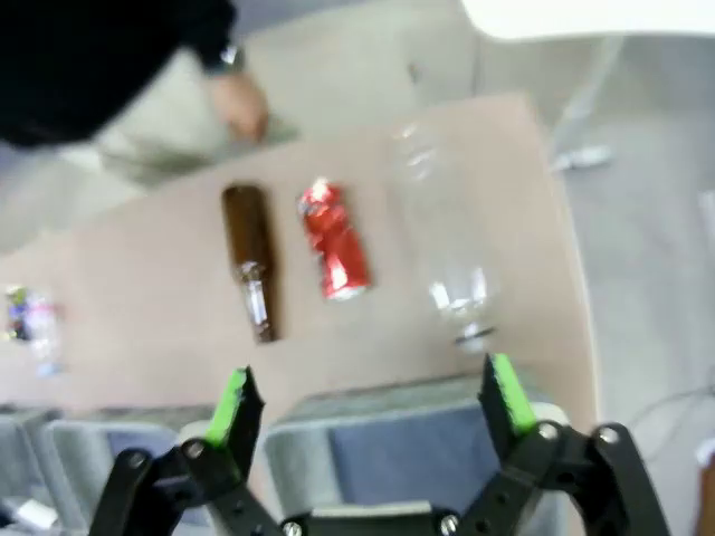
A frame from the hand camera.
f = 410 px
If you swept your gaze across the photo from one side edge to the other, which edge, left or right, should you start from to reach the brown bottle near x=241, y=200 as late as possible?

right

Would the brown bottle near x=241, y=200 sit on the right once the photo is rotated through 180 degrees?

yes

